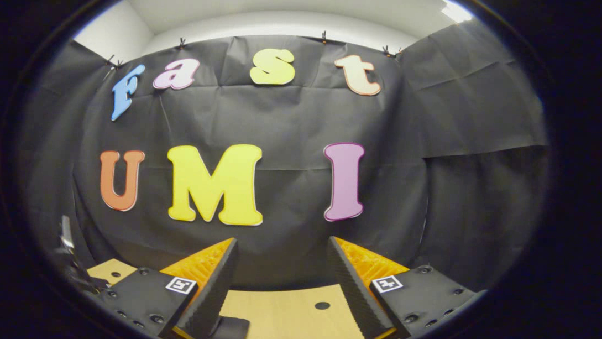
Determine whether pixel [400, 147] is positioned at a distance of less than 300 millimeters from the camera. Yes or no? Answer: no
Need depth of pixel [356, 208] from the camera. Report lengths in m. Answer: roughly 0.572 meters
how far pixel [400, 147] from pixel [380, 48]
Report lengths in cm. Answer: roughly 66.5 centimeters
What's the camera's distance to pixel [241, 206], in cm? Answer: roughly 50.6 centimeters
